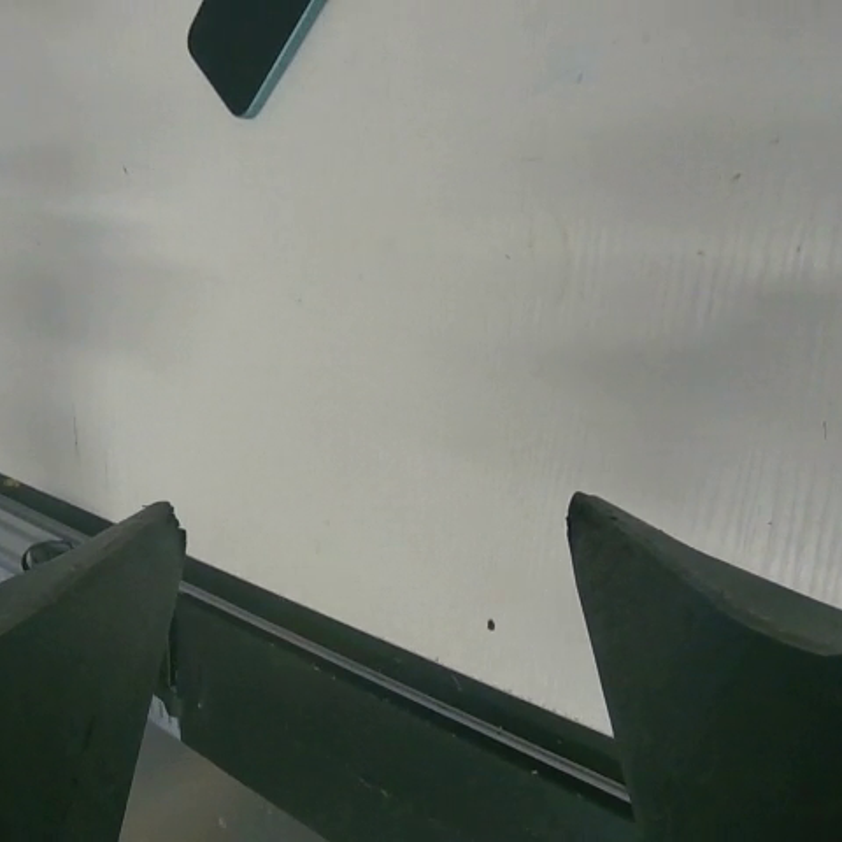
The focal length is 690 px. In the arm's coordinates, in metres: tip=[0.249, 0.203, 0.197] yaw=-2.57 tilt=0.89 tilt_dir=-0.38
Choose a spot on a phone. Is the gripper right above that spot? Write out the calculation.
Phone: at (244, 42)
Going straight down, the gripper lands at: (628, 402)
Error right in the image ~ -0.216 m
Error up in the image ~ 0.184 m
Image right, in the arm's axes = (cos(yaw), sin(yaw)) = (cos(-2.57), sin(-2.57)) = (-0.841, -0.541)
Image up, in the arm's axes = (-sin(yaw), cos(yaw)) = (0.541, -0.841)
Move = error right * image right + error up * image up = -0.216 * (-0.841, -0.541) + 0.184 * (0.541, -0.841) = (0.281, -0.038) m
Target = tip + move = (0.249, 0.203) + (0.281, -0.038) = (0.530, 0.165) m
Distance to move = sqrt(0.281**2 + (-0.038)**2) = 0.284 m
Lined up (within 0.02 m)? 0.284 >= 0.02, so no
